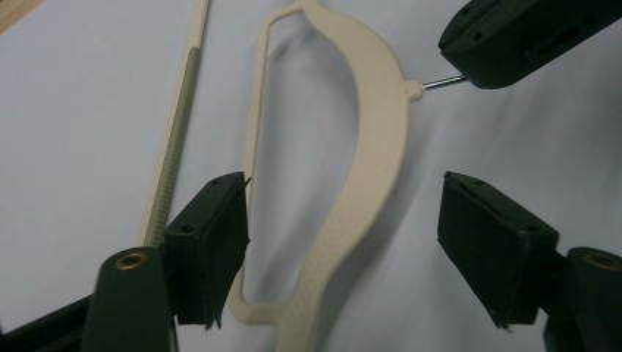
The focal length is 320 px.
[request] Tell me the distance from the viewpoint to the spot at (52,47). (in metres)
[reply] 0.216
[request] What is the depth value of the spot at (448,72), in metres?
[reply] 0.161
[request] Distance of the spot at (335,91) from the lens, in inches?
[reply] 6.5
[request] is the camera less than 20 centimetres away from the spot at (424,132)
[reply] yes
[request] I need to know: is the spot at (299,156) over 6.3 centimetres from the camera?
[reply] yes
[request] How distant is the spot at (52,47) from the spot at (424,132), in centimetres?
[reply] 25.0
